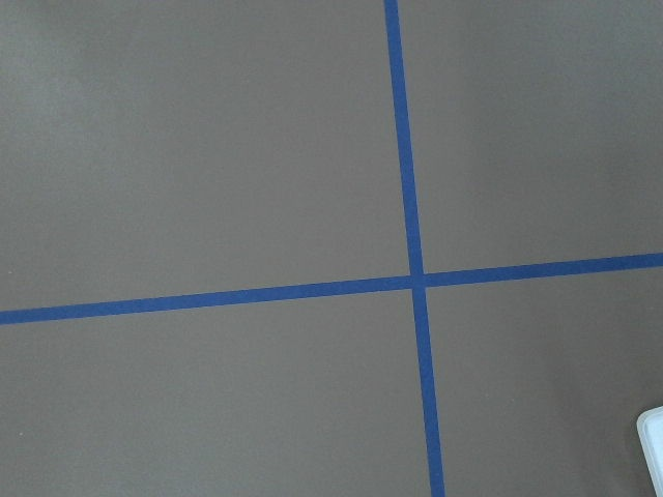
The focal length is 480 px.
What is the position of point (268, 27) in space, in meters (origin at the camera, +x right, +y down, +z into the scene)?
(-0.049, -0.172, 0.370)

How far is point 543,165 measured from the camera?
358mm

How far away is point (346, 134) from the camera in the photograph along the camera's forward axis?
0.365 m

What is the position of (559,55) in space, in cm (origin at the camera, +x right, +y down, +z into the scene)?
(17.1, -14.7, 36.0)

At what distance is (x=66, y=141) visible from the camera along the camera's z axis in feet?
1.225

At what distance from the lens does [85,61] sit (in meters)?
0.375

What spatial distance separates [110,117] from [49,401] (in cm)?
22.3

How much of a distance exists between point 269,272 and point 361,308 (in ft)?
0.241

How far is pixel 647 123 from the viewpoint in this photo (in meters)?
0.356

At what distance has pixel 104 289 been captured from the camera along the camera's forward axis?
1.208 ft

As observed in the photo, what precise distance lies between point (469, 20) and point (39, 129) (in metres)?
0.342

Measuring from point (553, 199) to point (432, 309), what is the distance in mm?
121

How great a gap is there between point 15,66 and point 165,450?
1.054 ft

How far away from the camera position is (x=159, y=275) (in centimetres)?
36.7

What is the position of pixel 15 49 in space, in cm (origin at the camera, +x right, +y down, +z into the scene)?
(-25.0, -16.0, 37.8)

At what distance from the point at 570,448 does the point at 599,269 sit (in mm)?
133

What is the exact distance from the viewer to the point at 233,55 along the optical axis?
371 millimetres

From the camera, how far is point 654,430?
337mm
